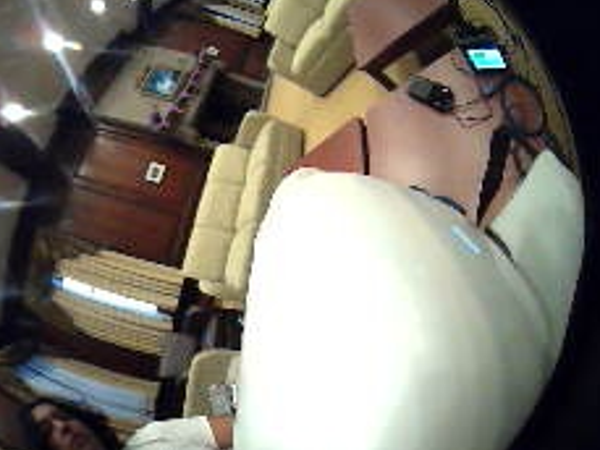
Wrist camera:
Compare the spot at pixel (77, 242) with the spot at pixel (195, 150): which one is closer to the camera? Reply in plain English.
The spot at pixel (77, 242) is closest.
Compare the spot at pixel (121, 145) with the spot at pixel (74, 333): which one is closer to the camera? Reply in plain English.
The spot at pixel (74, 333) is closest.
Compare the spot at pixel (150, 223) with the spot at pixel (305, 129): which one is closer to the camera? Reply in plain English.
The spot at pixel (305, 129) is closest.
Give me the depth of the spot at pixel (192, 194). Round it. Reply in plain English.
3.2 m, roughly.
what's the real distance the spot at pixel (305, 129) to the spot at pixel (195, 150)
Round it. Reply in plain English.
About 2.3 m.
